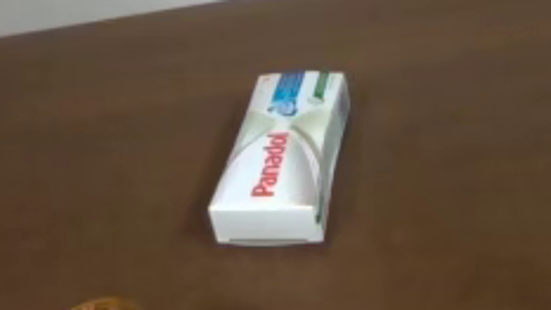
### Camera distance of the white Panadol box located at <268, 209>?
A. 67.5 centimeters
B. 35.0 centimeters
B. 35.0 centimeters

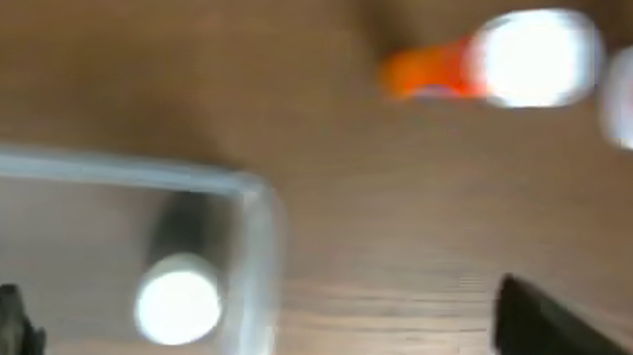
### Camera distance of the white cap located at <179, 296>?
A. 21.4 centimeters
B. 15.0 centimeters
A. 21.4 centimeters

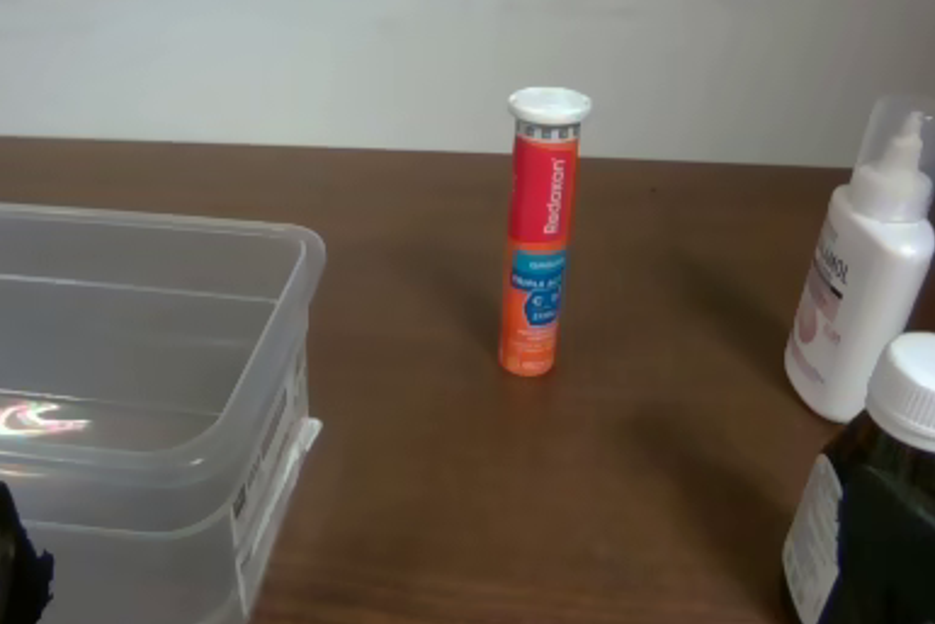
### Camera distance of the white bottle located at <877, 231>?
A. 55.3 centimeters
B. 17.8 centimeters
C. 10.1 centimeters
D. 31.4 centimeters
D. 31.4 centimeters

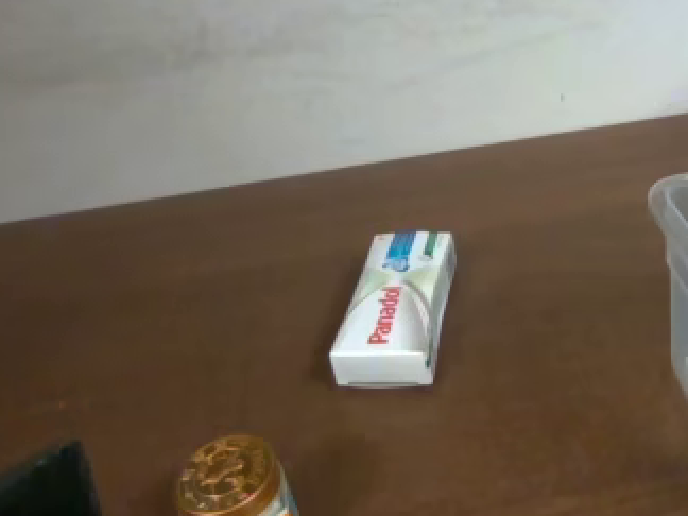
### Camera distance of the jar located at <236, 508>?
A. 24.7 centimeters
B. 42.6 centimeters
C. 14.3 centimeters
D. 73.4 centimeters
A. 24.7 centimeters

